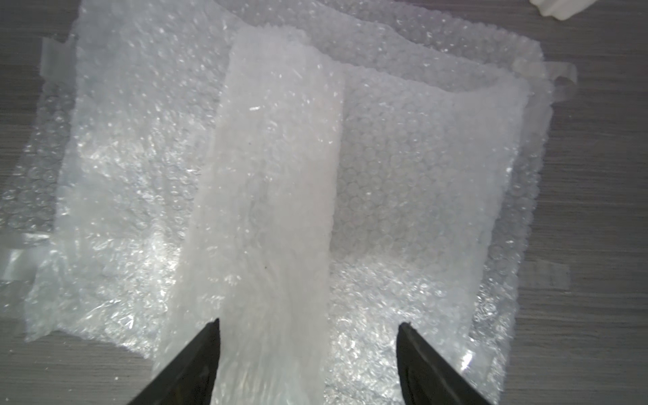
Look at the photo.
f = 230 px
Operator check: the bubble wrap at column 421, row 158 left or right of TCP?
right
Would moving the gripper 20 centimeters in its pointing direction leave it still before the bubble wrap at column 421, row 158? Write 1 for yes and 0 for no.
0
